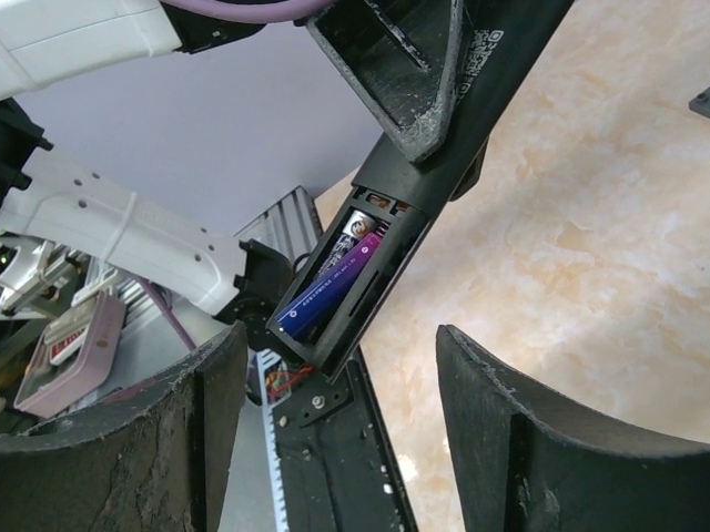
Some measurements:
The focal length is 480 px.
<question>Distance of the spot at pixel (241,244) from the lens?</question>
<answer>47.2 centimeters</answer>
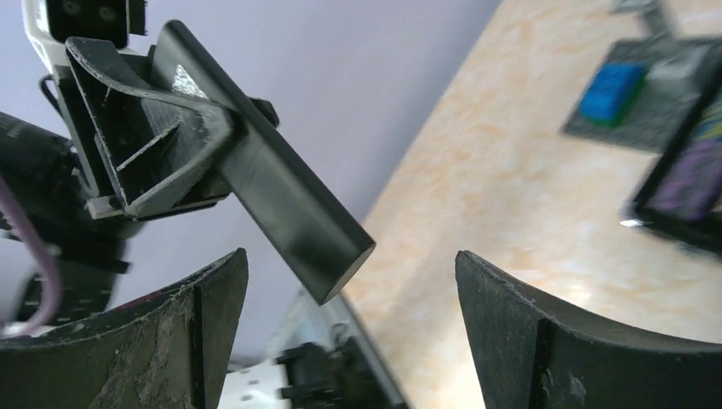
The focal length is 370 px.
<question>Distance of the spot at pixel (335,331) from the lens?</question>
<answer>66.2 centimeters</answer>
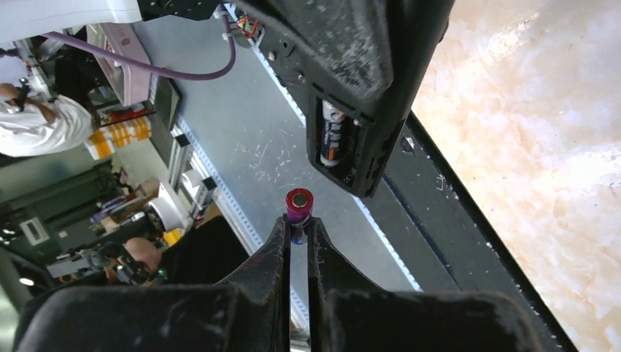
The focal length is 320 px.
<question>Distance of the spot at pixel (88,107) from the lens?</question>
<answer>256.8 centimeters</answer>
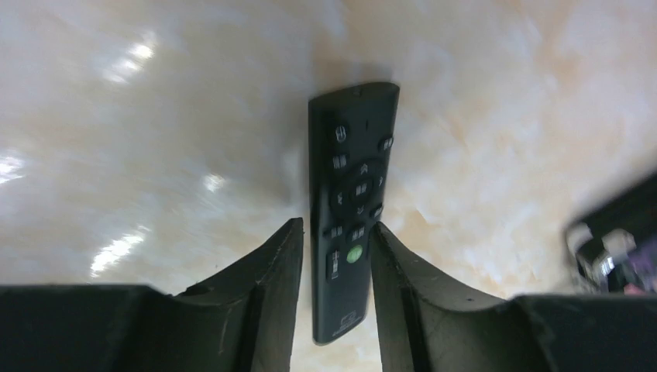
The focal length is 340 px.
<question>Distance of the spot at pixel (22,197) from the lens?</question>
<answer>12.2 centimeters</answer>
